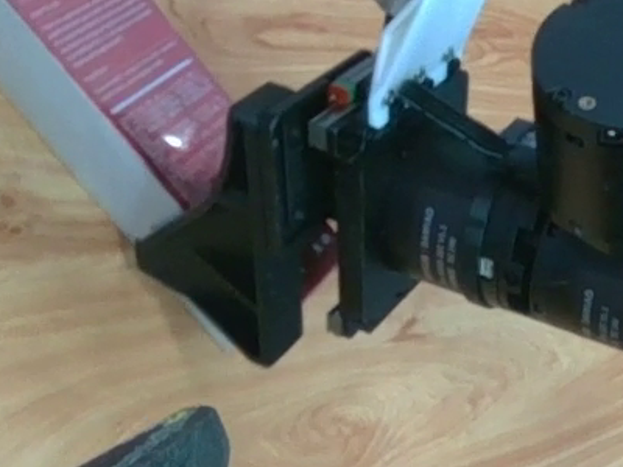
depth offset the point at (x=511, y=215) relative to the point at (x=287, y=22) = -8.2 in
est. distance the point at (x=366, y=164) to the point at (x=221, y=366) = 5.7 in
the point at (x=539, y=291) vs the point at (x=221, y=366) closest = The point at (x=539, y=291)
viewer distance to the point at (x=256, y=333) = 14.6 in
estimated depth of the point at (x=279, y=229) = 13.1 in
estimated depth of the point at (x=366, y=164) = 12.8 in
